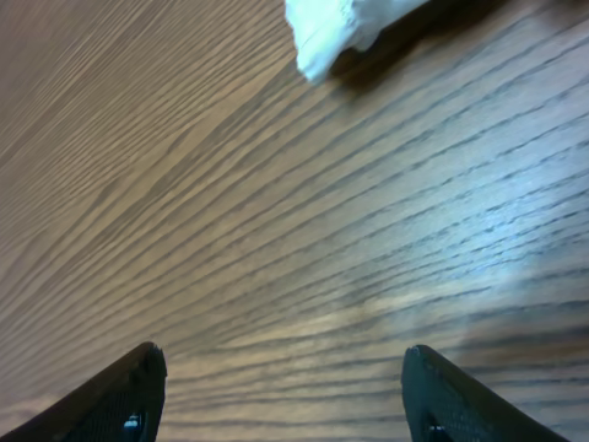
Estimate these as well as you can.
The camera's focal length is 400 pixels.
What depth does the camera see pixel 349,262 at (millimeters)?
170 mm
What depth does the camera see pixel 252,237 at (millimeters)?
197 mm
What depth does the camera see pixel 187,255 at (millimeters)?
219 mm
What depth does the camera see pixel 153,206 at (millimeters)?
237 mm
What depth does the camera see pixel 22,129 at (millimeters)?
332 mm
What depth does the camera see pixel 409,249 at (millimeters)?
157 mm
